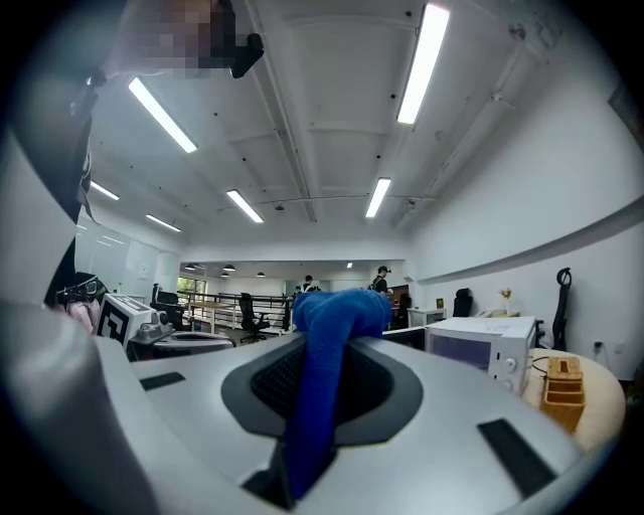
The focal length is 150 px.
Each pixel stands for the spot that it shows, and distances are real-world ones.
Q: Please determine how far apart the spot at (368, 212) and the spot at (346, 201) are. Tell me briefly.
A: Roughly 81 centimetres.
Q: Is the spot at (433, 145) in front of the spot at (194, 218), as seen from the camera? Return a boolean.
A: true
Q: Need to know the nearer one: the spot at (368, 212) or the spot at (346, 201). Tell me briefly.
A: Should be the spot at (368, 212).
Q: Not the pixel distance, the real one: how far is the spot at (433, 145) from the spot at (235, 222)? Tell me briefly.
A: 544 centimetres
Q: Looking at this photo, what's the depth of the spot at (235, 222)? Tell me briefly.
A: The spot at (235, 222) sits about 454 centimetres away.
